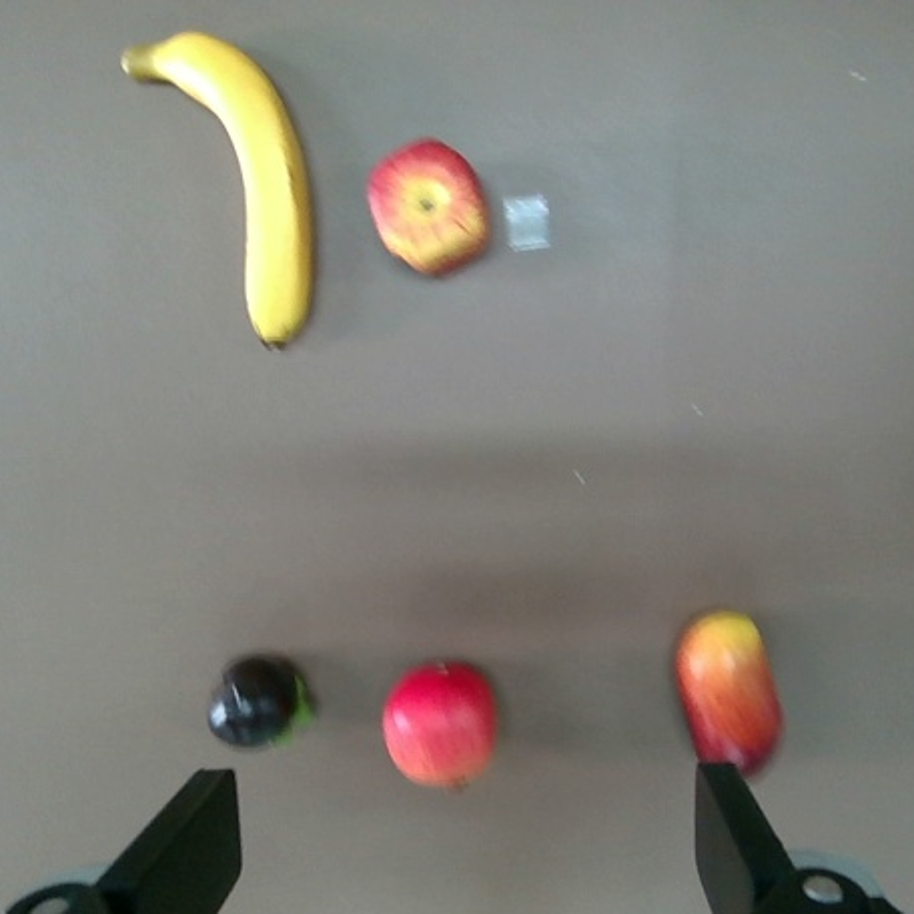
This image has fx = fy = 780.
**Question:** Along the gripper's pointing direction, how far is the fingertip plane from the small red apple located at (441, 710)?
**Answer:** 13.1 in

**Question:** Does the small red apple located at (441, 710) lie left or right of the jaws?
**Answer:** Left

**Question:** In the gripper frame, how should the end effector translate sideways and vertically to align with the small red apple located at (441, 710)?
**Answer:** Left: 1.7 in; down: 4.4 in

